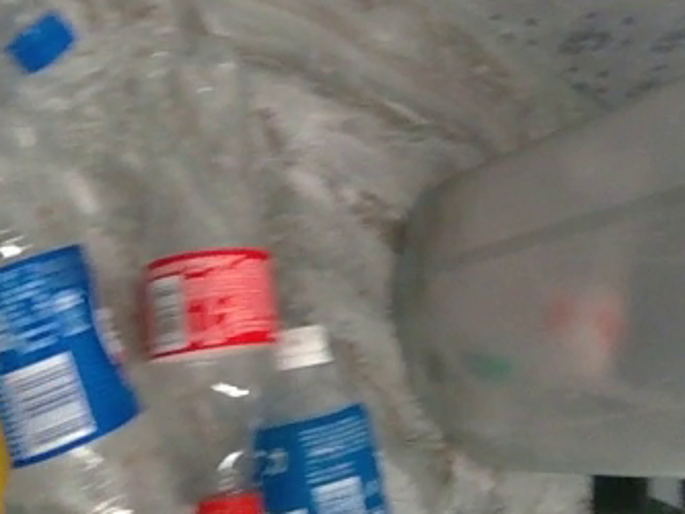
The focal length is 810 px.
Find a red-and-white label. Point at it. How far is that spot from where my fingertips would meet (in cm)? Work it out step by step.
Where the fingertips would meet: at (389, 444), depth ≈ 9.3 cm
Red-and-white label: at (210, 299), depth ≈ 37.2 cm
Ahead = object depth − fingertip depth = 37.2 − 9.3 = 27.9 cm
Right of the fingertips ≈ -7.8 cm
Down from the fingertips ≈ 3.8 cm
Straight-line distance = √(ahead² + right² + down²) = √(27.9² + (-7.8)² + 3.8²) = 29.2 cm
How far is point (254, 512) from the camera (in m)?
0.369
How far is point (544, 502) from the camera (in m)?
0.573
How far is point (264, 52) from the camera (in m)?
0.521
